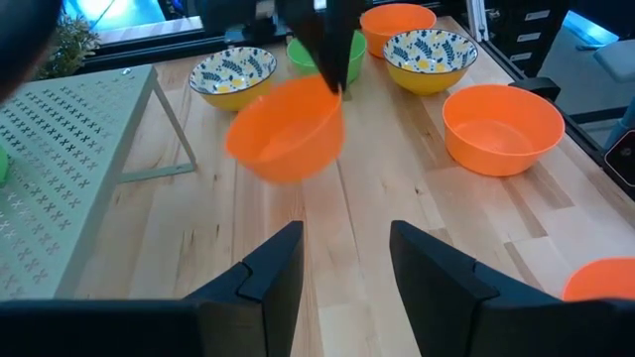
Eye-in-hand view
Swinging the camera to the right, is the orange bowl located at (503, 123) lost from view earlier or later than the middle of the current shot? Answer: later
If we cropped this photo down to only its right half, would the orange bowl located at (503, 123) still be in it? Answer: yes
